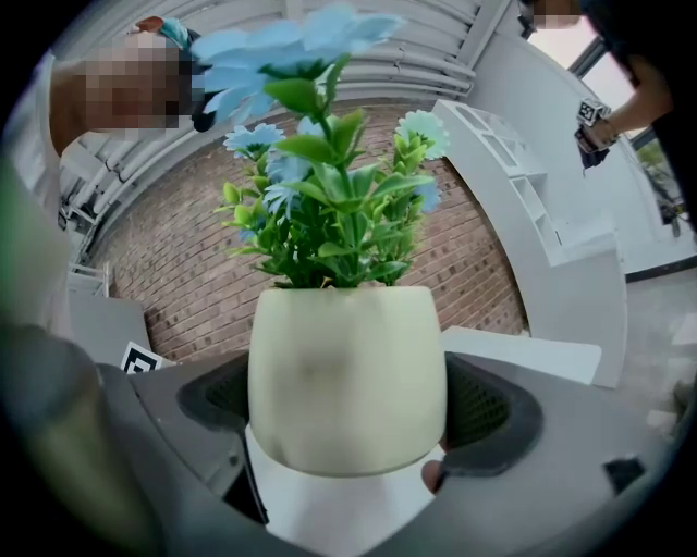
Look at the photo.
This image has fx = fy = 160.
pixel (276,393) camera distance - 7.3 centimeters
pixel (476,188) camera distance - 47.8 centimeters
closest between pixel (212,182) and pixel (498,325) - pixel (498,325)
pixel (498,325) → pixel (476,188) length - 51.2 centimeters
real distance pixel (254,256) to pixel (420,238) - 56.7 centimeters
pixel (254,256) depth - 53.4 centimeters
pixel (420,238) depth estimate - 49.3 centimeters
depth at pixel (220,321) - 54.4 centimeters
